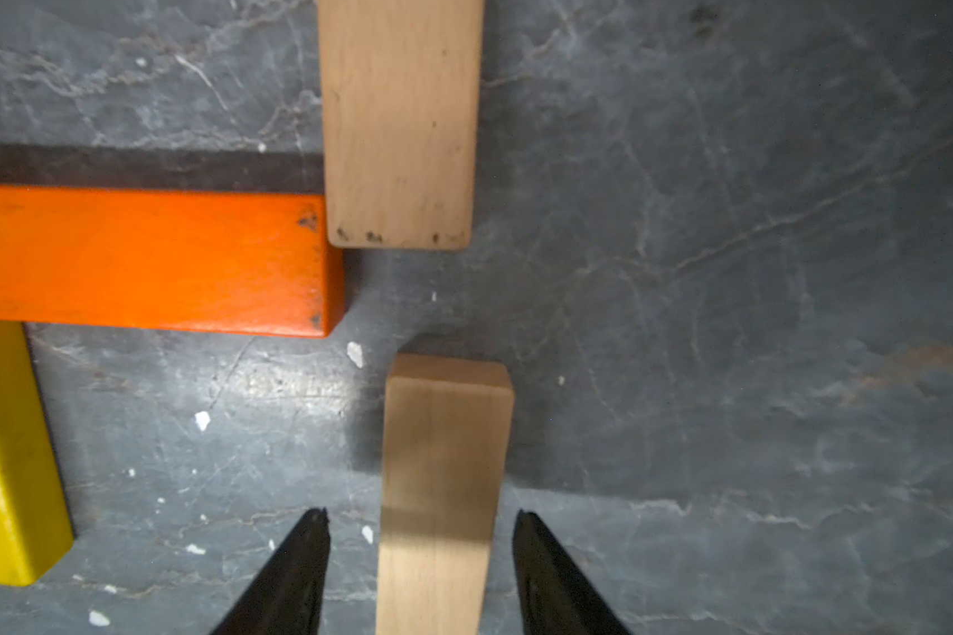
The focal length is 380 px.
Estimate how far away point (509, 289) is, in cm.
9.2
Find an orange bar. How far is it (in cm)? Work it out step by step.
Location: (136, 262)
Endpoints: (129, 327), (133, 190)
Size in pixels = sqrt((133 - 129)^2 + (327 - 190)^2) = 137 px
Actual size: about 3.0 cm
Depth = focal length * actual size / size in pixels = 380 * 3.0 / 137 = 8.3 cm
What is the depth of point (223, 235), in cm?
8.0
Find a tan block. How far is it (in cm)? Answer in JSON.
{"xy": [443, 472], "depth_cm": 9.0}
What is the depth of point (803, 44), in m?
0.07
